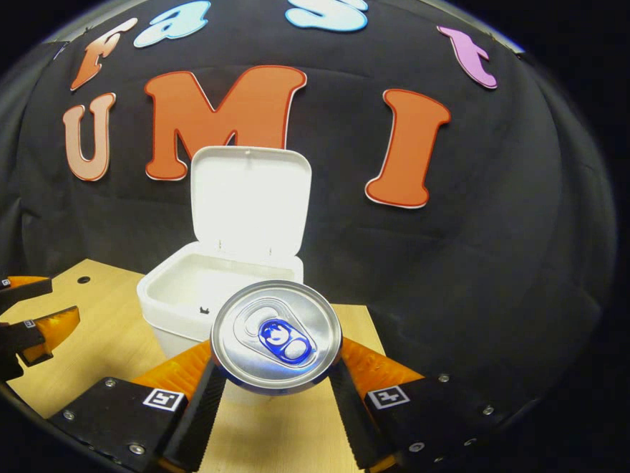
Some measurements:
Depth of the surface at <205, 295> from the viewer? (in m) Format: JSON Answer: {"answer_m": 0.402}
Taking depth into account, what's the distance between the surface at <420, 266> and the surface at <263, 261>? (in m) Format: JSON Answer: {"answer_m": 0.451}
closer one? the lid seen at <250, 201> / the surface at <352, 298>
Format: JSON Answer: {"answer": "lid seen at <250, 201>"}
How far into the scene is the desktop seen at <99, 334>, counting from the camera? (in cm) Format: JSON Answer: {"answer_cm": 32.6}
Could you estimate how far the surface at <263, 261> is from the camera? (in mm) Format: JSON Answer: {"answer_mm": 373}
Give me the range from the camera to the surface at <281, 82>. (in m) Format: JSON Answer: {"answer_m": 0.338}
